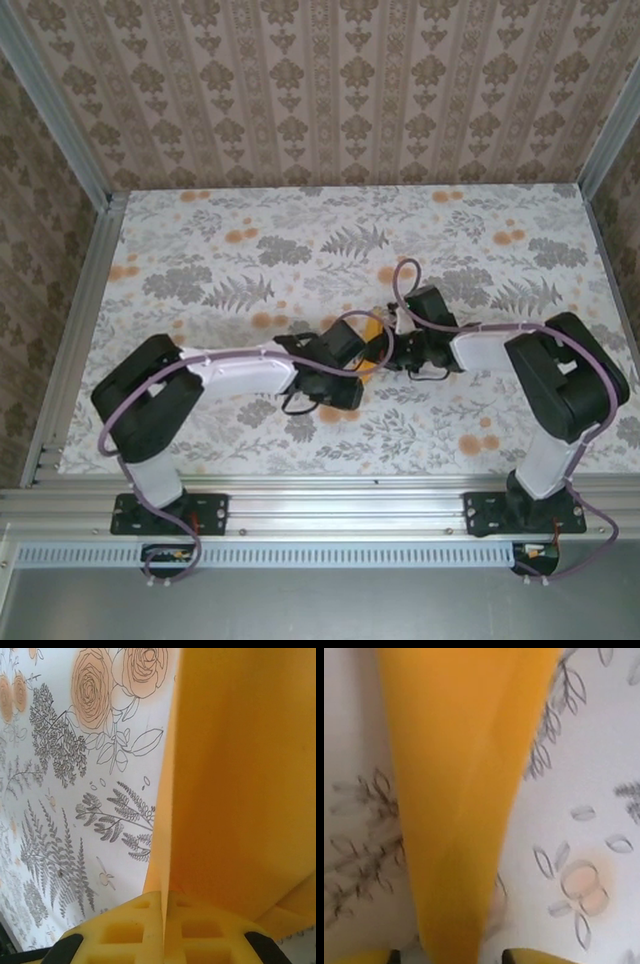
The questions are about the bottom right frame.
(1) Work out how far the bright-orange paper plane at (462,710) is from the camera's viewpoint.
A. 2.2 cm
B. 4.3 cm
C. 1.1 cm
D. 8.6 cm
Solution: D.
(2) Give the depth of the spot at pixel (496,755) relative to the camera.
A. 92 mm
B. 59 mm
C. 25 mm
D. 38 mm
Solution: A.
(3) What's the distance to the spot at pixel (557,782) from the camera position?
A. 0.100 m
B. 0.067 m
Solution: A.
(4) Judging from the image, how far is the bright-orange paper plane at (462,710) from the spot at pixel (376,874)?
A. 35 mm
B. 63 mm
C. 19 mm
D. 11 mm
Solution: A.
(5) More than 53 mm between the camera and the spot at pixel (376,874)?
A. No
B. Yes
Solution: B.
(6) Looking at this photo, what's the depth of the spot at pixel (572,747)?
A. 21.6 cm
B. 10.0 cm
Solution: B.
